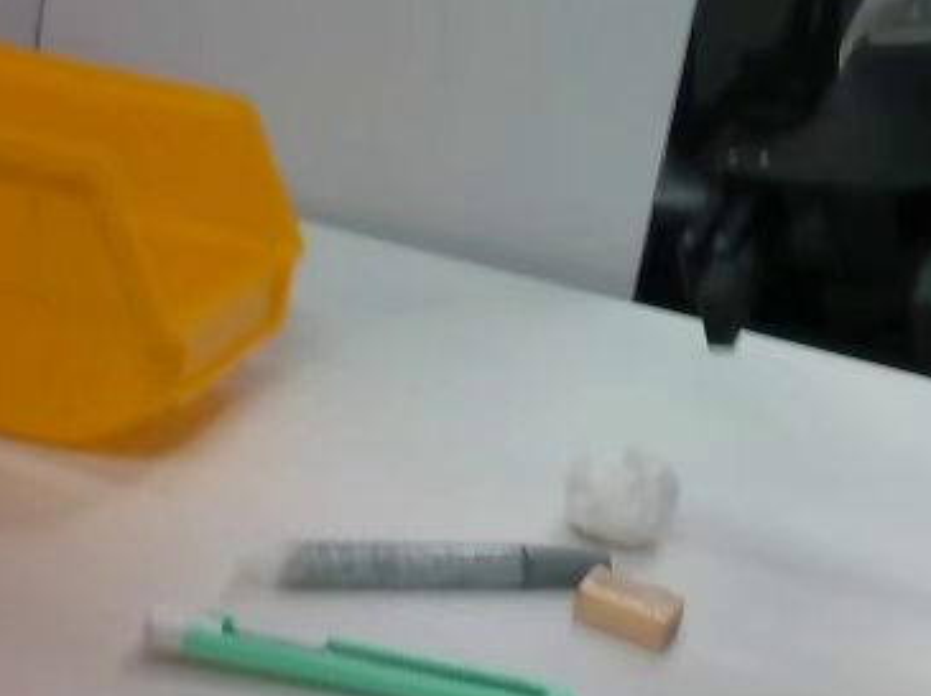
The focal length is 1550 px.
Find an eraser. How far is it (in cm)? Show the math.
Location: (626, 608)
Opposite edges: (577, 590), (678, 627)
Apparent size = √((678 − 577)² + (627 − 590)²) = 108 px
Real size ≈ 3.4 cm
Distance = focal length × real size / apparent size = 1550 × 3.4 / 108 = 48.8 cm
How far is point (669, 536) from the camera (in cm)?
59.2
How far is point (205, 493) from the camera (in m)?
0.561
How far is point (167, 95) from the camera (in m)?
0.654
